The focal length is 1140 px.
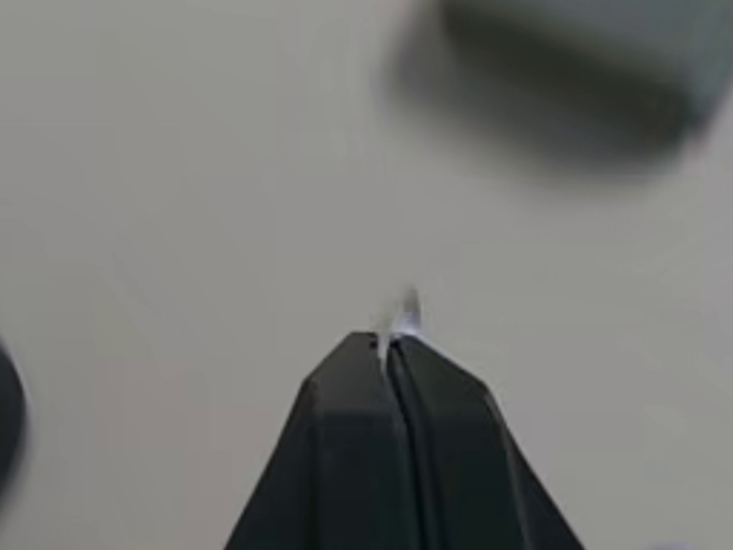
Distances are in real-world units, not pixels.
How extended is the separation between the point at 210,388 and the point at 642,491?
8.7cm

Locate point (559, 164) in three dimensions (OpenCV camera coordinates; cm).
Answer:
(3.8, -2.2, 23.1)

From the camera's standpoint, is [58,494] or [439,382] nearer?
[439,382]

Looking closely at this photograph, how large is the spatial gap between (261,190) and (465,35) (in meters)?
0.052

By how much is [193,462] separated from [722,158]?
121 millimetres

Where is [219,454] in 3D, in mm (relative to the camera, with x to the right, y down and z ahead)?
(-30, 36, 227)

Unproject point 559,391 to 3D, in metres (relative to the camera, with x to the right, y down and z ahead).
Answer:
(0.037, 0.023, 0.223)

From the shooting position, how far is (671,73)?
216 mm

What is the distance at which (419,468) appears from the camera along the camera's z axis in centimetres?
9.4

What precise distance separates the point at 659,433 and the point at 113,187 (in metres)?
0.121

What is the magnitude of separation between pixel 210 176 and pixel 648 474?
0.347 feet

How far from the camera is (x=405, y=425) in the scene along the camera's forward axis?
0.327 ft

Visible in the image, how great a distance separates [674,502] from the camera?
0.217 metres

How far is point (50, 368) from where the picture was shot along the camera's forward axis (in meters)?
0.233

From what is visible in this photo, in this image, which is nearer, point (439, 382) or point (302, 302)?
point (439, 382)

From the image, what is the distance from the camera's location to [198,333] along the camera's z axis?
23.1 cm

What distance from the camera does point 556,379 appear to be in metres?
0.223

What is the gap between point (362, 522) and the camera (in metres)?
0.087

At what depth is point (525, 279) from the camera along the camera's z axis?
0.745 feet

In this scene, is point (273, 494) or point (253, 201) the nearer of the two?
point (273, 494)
